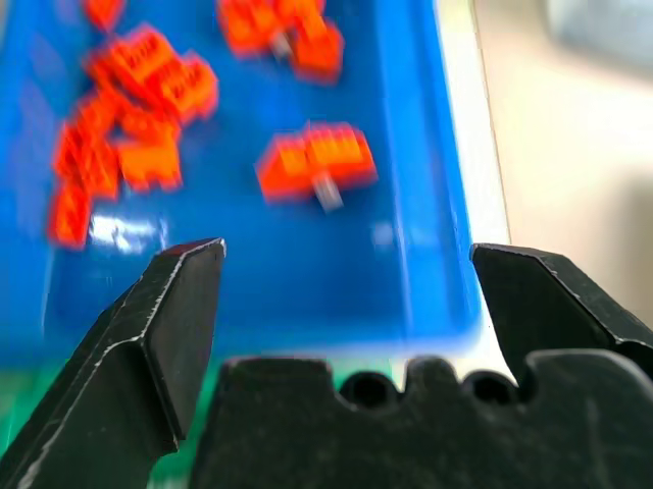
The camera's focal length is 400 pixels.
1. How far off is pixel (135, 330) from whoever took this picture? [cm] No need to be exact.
6 centimetres
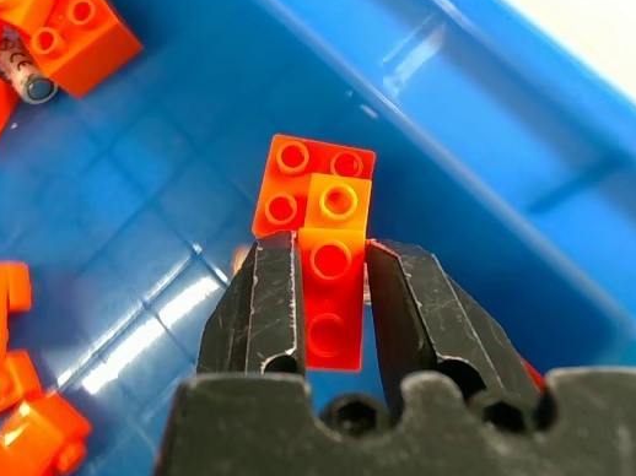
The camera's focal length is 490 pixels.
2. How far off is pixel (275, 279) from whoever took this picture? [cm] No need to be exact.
8 centimetres
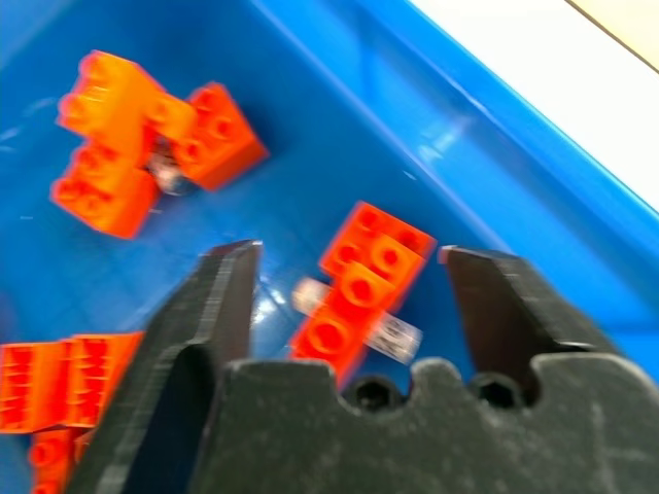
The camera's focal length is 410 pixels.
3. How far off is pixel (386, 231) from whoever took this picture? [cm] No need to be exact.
15 centimetres
